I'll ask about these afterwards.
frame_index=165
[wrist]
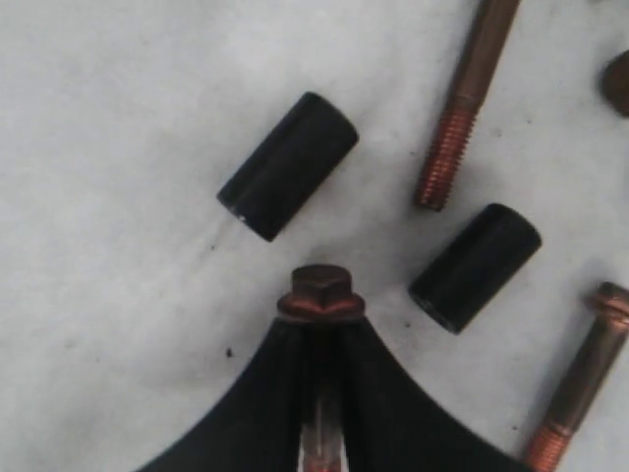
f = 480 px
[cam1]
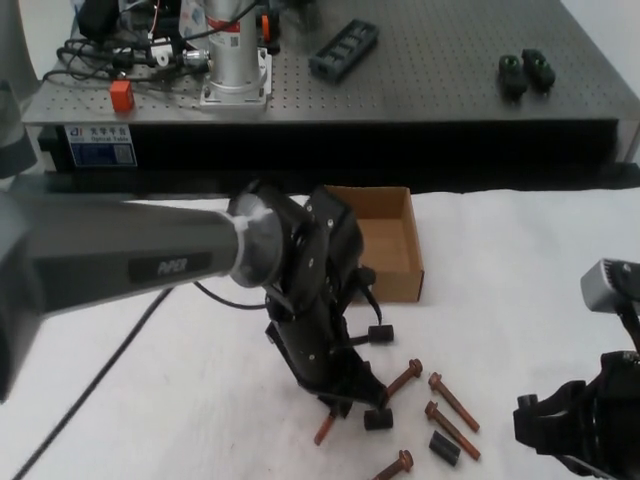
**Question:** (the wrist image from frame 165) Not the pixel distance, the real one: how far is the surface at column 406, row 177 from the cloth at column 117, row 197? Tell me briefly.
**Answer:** Just about 75 mm.

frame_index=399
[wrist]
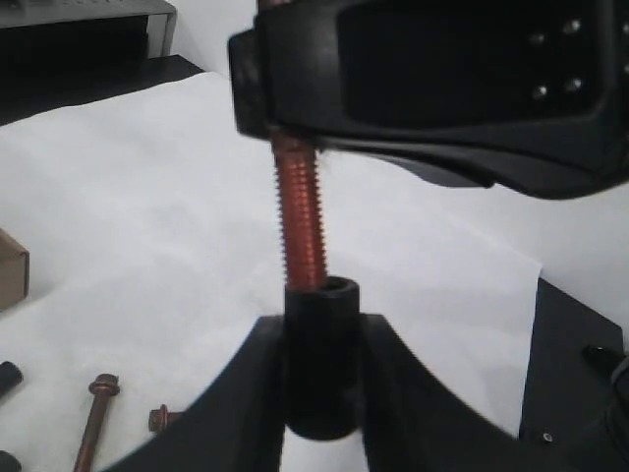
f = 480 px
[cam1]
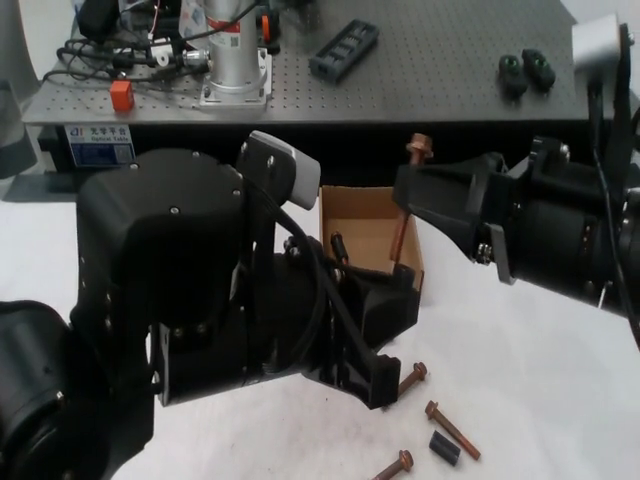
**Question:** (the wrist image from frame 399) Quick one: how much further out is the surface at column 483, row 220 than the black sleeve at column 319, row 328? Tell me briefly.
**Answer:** Around 565 mm deeper.

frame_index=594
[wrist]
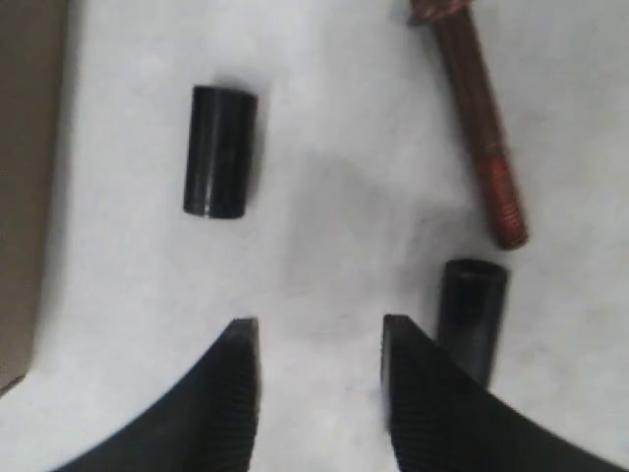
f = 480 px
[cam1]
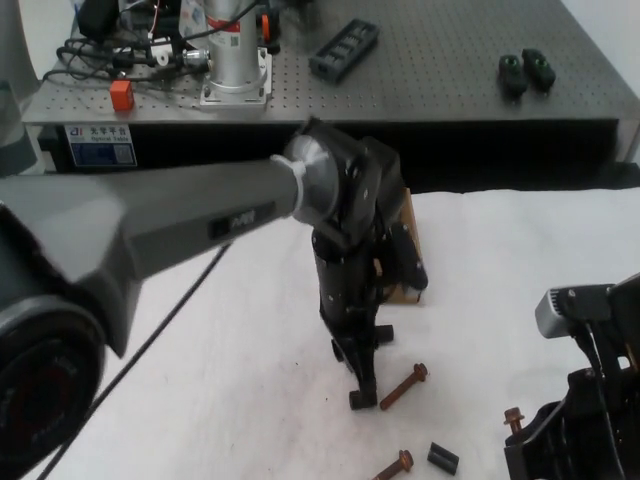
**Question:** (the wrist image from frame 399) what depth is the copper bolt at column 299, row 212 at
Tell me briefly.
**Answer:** I'd say 105 mm.

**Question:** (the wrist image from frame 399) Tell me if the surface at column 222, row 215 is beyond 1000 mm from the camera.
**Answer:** no

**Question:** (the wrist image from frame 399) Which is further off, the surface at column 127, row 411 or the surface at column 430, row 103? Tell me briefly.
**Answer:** The surface at column 127, row 411 is further.

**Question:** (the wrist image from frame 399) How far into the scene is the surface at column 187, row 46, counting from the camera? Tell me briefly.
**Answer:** Its depth is about 777 mm.

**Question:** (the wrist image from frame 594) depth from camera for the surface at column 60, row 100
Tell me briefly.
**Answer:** About 152 mm.

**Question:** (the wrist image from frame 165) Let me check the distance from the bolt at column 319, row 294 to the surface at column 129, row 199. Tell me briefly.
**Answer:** 52 mm or so.

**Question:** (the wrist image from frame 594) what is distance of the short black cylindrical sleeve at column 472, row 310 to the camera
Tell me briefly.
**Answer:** Looks like 148 mm.

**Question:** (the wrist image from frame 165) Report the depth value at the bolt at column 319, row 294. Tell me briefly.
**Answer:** Roughly 109 mm.

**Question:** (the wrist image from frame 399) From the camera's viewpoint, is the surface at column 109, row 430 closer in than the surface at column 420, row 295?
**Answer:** yes

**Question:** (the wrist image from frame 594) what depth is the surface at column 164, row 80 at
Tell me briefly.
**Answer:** It's roughly 153 mm from the lens.

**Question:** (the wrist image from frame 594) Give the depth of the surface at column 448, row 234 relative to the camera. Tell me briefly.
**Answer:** Roughly 158 mm.

